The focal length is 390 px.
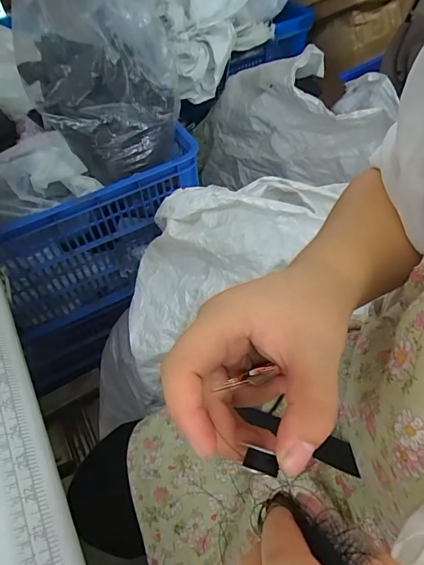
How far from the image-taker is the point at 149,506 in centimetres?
44.4

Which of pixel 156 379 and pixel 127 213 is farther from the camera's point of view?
pixel 127 213

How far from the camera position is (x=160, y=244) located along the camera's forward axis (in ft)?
2.043

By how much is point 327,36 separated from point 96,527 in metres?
1.422

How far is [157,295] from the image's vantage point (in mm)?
619

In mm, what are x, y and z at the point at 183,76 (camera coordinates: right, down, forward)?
(-76, -542, 1016)

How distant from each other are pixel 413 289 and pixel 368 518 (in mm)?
225

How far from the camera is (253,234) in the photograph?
550 mm

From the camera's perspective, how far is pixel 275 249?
0.536m

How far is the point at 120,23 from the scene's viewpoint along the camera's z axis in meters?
0.569

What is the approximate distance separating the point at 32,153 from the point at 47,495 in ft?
1.751

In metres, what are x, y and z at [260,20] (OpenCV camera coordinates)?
(0.144, -0.775, 1.143)

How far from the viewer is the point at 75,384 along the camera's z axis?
998 millimetres

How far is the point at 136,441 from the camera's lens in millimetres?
483

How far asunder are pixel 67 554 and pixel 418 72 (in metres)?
0.383

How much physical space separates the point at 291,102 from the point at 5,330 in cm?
82.8

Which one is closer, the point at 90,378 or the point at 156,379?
the point at 156,379

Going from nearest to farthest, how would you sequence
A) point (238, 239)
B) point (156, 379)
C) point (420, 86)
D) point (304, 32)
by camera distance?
1. point (420, 86)
2. point (238, 239)
3. point (156, 379)
4. point (304, 32)

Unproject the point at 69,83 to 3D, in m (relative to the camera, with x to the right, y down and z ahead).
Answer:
(-0.225, -0.314, 0.607)

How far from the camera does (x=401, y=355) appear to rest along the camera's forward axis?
22.3cm

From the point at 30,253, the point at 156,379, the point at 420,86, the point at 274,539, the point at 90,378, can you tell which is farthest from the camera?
the point at 90,378

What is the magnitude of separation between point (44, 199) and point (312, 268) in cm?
55.8

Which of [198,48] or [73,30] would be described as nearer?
[73,30]
